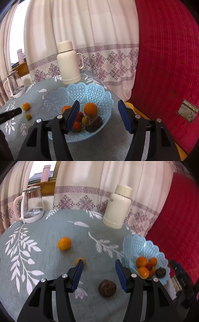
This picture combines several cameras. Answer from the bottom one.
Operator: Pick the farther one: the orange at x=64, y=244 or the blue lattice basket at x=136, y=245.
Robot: The blue lattice basket.
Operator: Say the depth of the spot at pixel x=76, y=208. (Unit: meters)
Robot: 0.528m.
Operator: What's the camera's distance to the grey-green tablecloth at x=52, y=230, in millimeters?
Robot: 264mm.
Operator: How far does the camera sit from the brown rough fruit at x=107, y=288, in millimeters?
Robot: 136mm.
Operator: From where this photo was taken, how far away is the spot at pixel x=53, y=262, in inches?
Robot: 6.8in.
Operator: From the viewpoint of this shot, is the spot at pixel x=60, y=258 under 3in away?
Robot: No.
